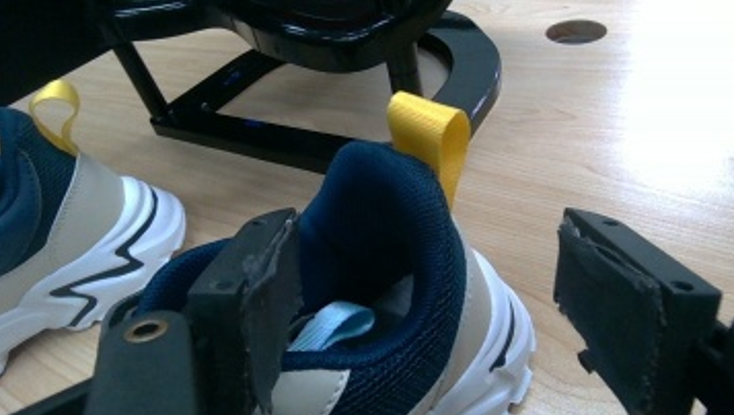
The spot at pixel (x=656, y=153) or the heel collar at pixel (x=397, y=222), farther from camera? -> spot at pixel (x=656, y=153)
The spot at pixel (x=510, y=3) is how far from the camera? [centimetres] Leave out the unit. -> 44.9
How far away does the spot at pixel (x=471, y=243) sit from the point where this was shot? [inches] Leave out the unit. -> 9.2
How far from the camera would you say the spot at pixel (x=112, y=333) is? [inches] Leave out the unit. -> 2.6
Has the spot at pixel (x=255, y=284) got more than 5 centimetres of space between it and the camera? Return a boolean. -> true
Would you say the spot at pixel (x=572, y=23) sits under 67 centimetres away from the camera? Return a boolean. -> true
